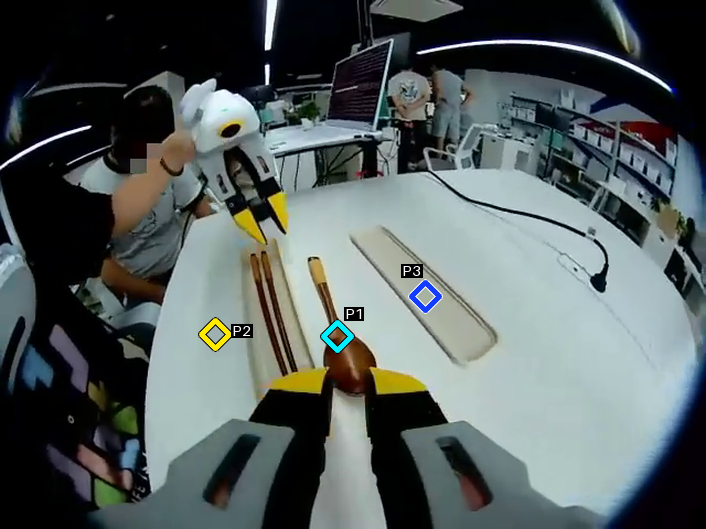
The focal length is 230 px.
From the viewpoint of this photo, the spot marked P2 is 19.8 cm away.
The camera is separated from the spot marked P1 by 18.7 cm.
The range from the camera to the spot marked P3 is 22.9 cm.
